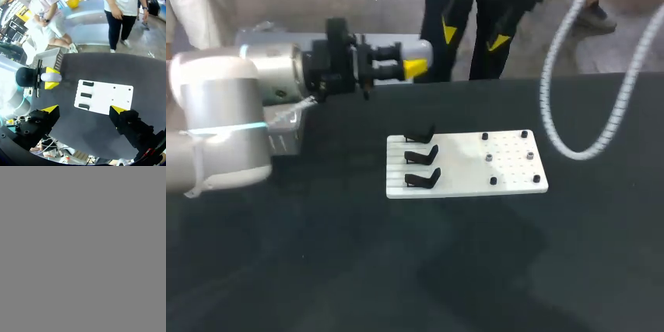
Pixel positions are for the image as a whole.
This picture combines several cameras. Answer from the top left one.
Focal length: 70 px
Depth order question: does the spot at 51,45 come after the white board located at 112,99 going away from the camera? Yes.
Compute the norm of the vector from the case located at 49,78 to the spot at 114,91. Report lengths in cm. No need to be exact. 29
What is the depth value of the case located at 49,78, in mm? 178
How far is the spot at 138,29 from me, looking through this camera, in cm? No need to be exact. 91
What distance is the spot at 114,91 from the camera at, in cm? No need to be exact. 33
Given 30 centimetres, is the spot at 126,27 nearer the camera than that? No.
